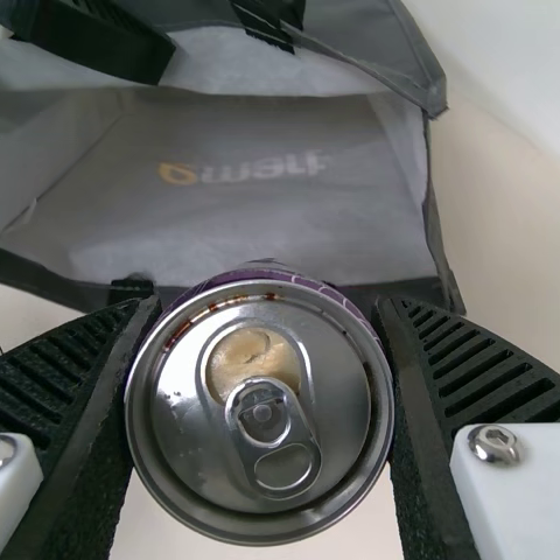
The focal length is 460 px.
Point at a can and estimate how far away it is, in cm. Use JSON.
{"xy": [260, 397], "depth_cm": 9.2}
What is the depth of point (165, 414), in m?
0.09
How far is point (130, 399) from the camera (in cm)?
9.0
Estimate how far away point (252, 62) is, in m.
0.24
